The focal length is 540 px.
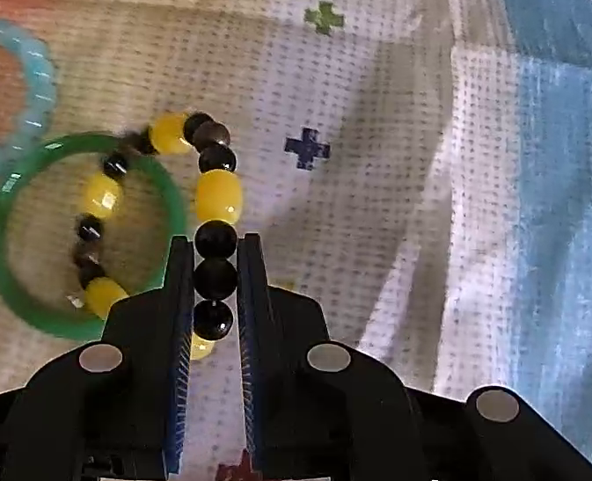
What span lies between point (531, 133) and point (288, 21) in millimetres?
108

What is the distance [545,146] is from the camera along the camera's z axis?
0.648 ft

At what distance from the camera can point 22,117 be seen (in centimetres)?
18.2

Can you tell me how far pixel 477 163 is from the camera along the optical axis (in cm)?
19.2

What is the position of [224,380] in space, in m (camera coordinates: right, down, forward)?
(-0.021, 0.044, 0.165)

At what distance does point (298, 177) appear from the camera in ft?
0.611

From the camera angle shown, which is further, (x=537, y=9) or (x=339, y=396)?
(x=537, y=9)

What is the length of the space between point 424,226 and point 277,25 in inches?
3.81

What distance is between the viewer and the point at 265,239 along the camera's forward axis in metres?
0.179

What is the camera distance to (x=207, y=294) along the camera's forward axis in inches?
4.62

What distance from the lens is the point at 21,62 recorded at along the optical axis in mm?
188

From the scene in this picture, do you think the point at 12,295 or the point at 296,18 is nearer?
the point at 12,295

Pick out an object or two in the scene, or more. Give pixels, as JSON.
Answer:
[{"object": "yellow-and-black bead bracelet", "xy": [215, 193]}, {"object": "green jade bangle", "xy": [1, 245]}]

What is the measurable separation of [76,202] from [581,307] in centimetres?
18.7

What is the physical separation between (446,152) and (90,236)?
12.9 centimetres

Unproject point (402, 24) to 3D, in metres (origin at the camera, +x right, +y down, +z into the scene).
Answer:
(0.046, -0.087, 0.208)

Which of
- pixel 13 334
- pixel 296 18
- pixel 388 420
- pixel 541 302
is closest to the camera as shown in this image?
pixel 388 420

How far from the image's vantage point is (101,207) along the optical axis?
0.176m
